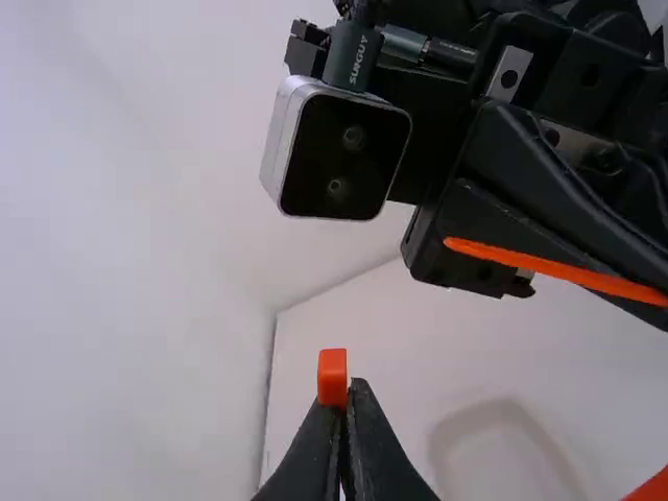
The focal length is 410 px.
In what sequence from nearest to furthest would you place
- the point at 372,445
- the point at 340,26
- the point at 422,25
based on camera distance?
the point at 372,445 < the point at 340,26 < the point at 422,25

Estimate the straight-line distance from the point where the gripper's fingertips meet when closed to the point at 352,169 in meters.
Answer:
0.075

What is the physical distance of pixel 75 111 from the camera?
2.065 feet

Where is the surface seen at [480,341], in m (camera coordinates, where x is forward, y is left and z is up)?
(0.642, -0.217, -0.138)

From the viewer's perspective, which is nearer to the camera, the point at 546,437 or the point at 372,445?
the point at 372,445

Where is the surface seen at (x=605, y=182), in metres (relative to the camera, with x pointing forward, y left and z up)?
(0.131, -0.085, 0.023)

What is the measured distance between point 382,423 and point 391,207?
89.6 centimetres

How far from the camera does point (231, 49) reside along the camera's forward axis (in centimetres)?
78.3

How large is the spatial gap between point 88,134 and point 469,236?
690mm

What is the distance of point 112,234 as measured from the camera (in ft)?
1.889

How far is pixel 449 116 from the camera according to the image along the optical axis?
155mm

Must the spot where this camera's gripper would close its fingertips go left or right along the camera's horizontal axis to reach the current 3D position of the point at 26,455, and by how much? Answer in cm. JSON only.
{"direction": "left", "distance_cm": 26.4}

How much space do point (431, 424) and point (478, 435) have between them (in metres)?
0.064

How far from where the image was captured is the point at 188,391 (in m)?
0.573

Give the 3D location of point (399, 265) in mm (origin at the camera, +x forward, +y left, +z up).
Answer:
(960, -132, -26)

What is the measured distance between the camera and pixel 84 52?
736 mm

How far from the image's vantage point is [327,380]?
0.075 m

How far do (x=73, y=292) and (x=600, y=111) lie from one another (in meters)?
0.521

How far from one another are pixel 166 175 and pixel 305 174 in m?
0.787

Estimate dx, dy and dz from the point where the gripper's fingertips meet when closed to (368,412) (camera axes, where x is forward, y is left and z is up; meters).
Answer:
(-0.020, -0.004, 0.005)

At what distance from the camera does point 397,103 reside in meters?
0.146

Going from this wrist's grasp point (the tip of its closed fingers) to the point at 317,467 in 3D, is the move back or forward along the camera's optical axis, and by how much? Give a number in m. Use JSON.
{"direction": "back", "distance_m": 0.036}

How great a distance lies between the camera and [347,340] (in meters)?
0.802

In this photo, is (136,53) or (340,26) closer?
(340,26)

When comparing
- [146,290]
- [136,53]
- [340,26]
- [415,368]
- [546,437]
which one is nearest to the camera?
[340,26]

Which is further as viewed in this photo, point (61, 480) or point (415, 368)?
point (415, 368)

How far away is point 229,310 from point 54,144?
40.4 centimetres
